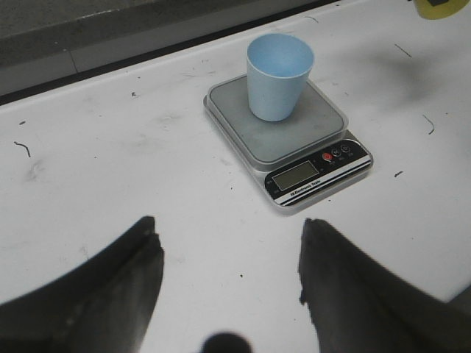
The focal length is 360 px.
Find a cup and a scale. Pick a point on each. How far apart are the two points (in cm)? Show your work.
Cup: at (280, 59), depth ≈ 43.4 cm
Scale: at (303, 157), depth ≈ 43.6 cm
Difference across the image ≈ 12.2 cm
Depth difference = 43.6 - 43.4 = 0.2 cm
Total distance = √(difference across the image² + depth difference²) = √(12.2² + 0.2²) = 12.2 cm
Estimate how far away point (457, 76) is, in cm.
57.6
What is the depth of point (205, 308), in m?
0.351
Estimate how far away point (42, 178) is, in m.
0.429
